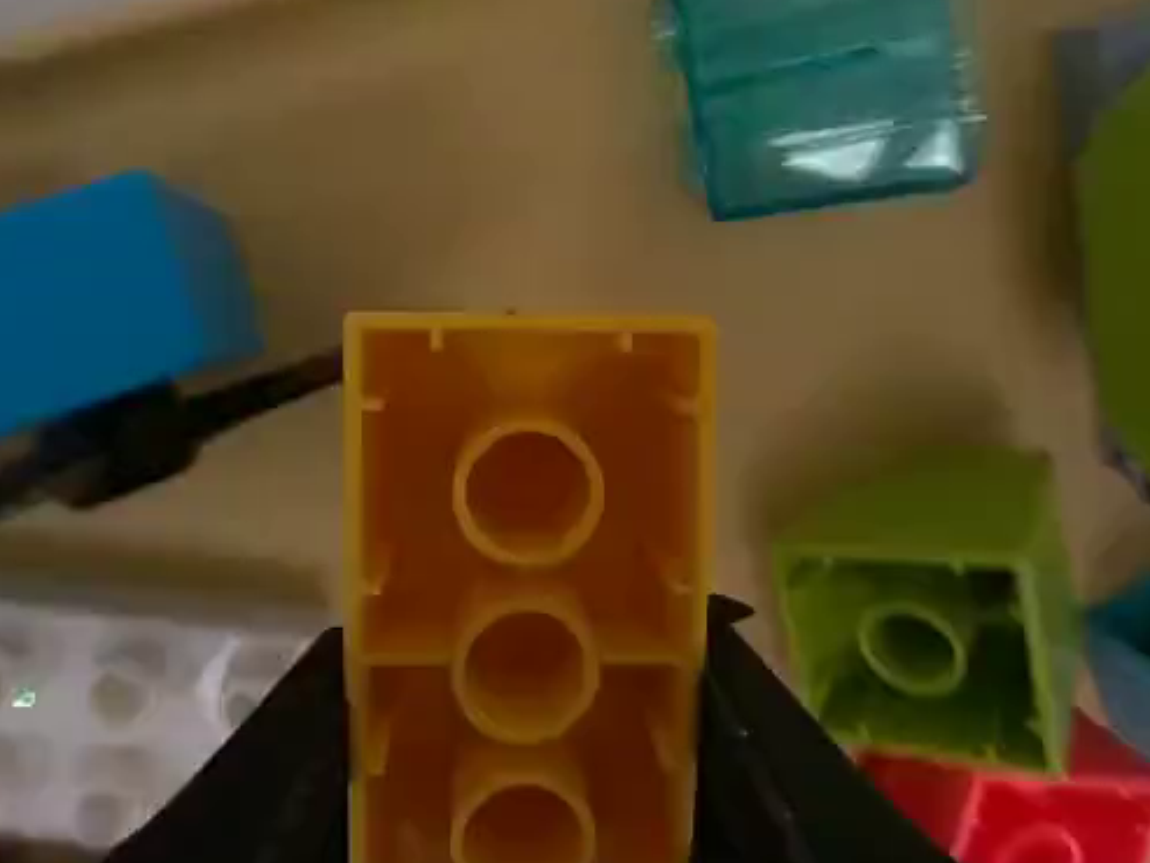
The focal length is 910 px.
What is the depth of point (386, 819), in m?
0.085
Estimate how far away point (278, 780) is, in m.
0.063
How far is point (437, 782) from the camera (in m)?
0.085
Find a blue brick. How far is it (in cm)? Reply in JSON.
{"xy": [33, 313], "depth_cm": 9.0}
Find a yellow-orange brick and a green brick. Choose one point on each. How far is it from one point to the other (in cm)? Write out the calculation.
Yellow-orange brick: at (528, 567), depth: about 8.6 cm
Green brick: at (934, 612), depth: about 11.4 cm
Gap across the image: about 5.3 cm
Depth gap = 11.4 - 8.6 = 2.8 cm
Total distance = sqrt(gap across the image^2 + depth gap^2) = sqrt(5.3^2 + 2.8^2) = 6.0 cm
